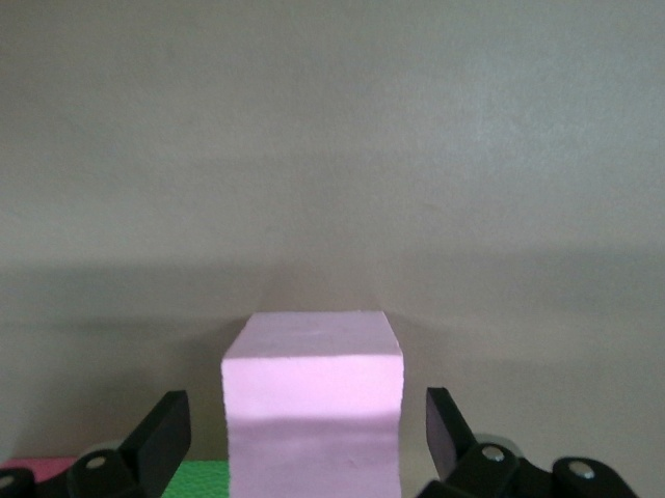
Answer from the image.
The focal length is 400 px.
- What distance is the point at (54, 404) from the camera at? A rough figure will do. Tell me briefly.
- 19 cm, roughly.
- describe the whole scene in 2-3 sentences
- A pale lilac-pink block sits at the bottom centre, with a black gripper finger on either side of it. Parts of something bright green and something pinkish-red show at the lower left, partly hidden by the left finger. The rest is a plain grey-beige surface with soft shadows and a band of light across the block.
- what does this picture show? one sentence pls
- A pale pink-lilac block on a plain greyish surface, seen between the two black fingers of a gripper.
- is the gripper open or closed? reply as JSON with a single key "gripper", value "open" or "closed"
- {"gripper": "open"}
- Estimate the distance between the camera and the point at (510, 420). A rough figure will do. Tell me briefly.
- 20 cm or so.
